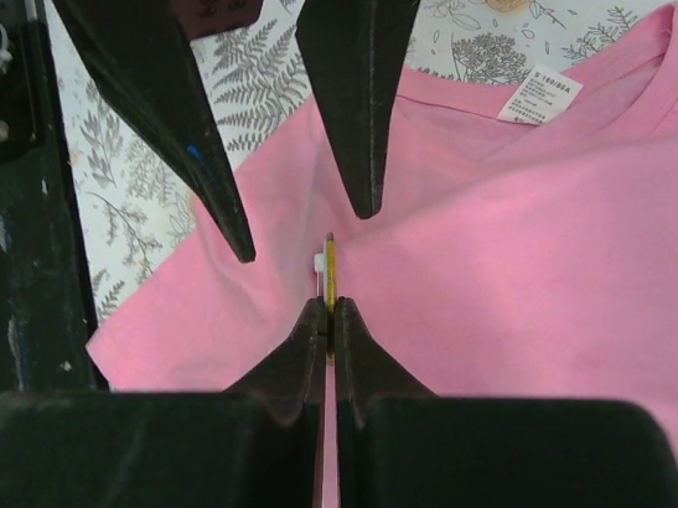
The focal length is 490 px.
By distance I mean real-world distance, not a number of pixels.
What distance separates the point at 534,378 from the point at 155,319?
0.246 metres

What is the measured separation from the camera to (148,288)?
0.347m

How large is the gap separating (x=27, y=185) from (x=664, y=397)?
468 mm

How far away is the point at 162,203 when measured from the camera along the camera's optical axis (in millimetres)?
357

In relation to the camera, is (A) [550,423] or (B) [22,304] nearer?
(A) [550,423]

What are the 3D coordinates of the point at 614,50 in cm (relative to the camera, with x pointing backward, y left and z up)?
(-28.0, -16.0, 11.9)

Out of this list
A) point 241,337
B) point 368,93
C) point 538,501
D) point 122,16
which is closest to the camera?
point 538,501

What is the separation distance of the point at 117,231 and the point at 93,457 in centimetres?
36.7

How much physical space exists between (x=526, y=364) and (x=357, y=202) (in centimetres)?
13.1

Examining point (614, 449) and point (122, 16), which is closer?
point (614, 449)

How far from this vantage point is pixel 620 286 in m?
0.245

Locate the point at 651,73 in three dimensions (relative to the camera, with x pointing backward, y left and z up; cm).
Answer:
(-26.4, -17.2, 9.9)

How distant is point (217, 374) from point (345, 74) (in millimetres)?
229

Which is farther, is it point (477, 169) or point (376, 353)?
point (477, 169)

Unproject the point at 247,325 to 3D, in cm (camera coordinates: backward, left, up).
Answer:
(-31.8, 6.0, -4.6)

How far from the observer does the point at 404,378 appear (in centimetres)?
8.7

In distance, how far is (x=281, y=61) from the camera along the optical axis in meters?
0.348

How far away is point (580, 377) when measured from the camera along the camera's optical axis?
0.241 m

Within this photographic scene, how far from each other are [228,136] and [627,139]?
9.97 inches

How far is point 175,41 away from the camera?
0.356 ft

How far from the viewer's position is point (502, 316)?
0.245 metres

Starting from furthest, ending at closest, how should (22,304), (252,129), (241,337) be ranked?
(22,304) → (252,129) → (241,337)

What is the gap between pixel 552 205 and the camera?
243 mm
